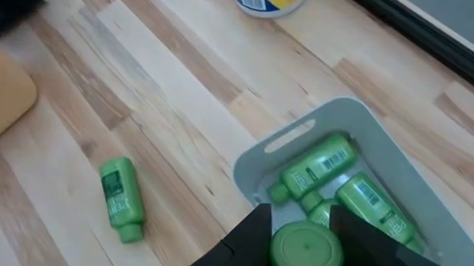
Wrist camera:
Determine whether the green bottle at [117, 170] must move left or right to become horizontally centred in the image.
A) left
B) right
B
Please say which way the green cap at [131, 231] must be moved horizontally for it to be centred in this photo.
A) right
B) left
A
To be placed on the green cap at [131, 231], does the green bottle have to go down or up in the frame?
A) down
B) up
A
